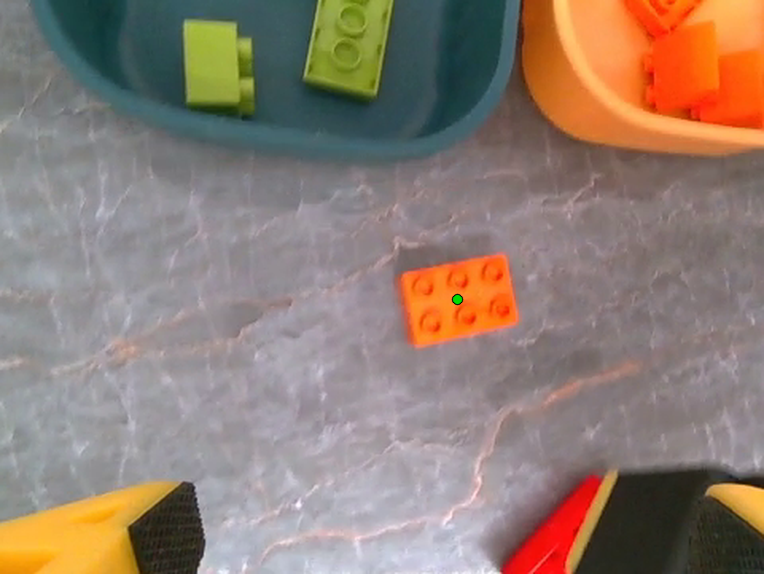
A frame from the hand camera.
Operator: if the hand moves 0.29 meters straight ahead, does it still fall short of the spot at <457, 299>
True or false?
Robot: False
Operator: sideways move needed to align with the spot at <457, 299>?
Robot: Roughly 0.005 meters right.
